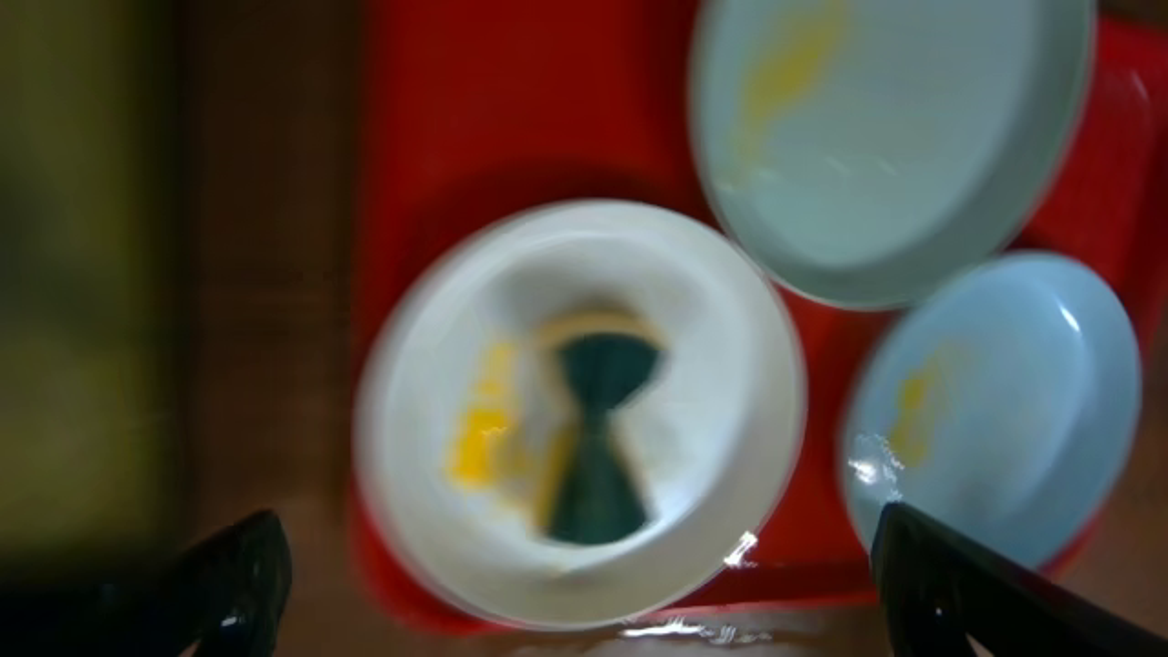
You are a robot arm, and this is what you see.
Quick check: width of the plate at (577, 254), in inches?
From the image, the width of the plate at (577, 254) is estimated at 7.4 in.
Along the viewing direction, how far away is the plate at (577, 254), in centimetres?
The plate at (577, 254) has a depth from the camera of 24.5 cm.
